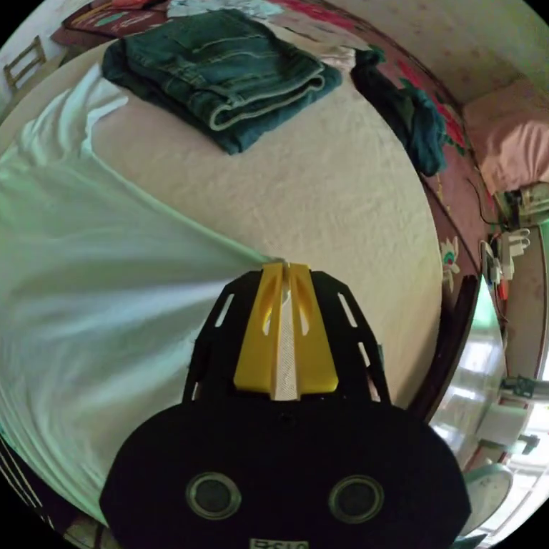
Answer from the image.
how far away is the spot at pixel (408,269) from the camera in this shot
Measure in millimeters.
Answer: 222 mm.
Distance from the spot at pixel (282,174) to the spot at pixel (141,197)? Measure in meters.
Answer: 0.137 m or so.
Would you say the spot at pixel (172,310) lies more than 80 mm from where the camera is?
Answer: yep
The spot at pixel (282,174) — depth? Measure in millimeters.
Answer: 188 mm.
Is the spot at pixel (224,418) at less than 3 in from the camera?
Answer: yep
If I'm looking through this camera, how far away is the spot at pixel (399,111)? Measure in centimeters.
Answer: The spot at pixel (399,111) sits about 25.1 cm away.
